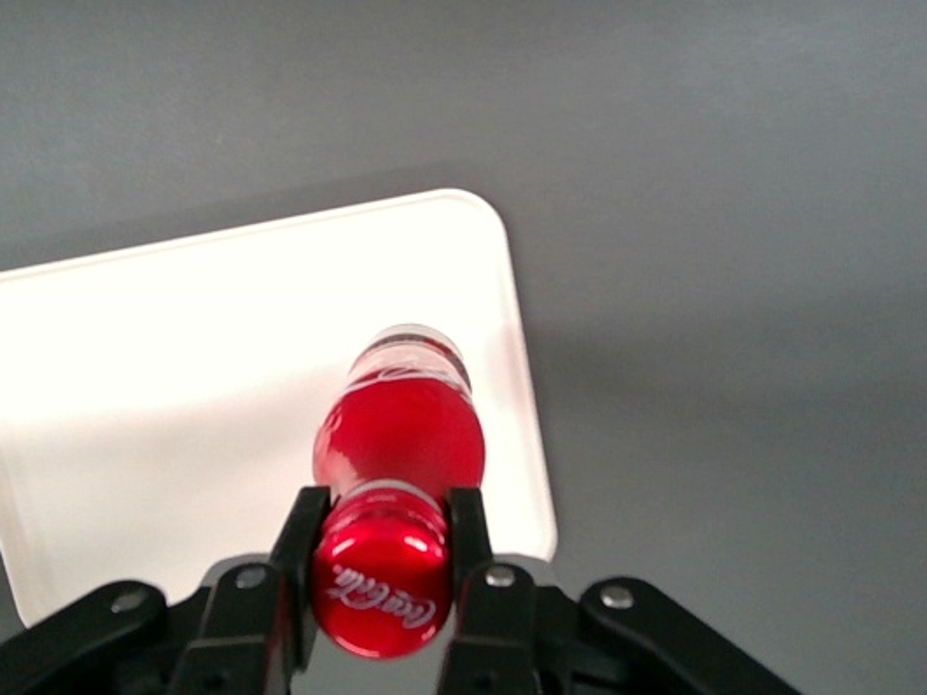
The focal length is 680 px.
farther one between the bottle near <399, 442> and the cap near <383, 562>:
bottle
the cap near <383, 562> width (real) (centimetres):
2.5
